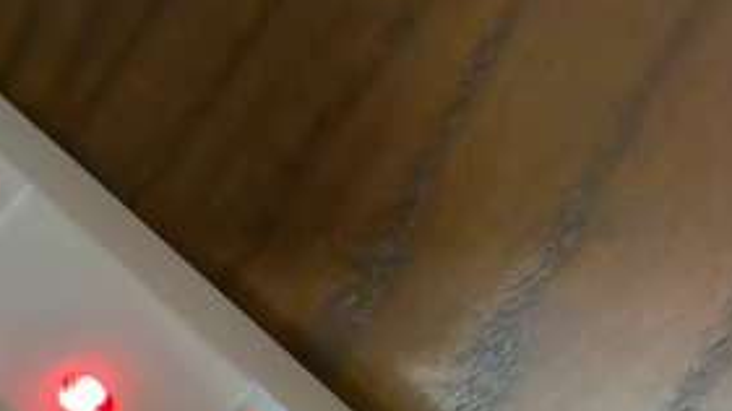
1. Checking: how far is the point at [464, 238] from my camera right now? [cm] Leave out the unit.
11.3
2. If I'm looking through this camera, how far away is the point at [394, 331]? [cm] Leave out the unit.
11.5
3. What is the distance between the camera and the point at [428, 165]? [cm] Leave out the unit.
11.1
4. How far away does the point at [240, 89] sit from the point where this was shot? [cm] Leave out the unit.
10.9
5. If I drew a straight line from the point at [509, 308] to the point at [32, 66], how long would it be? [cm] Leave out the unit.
7.1
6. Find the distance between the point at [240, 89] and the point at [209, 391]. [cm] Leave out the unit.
3.9
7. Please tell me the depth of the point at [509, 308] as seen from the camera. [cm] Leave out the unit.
11.6
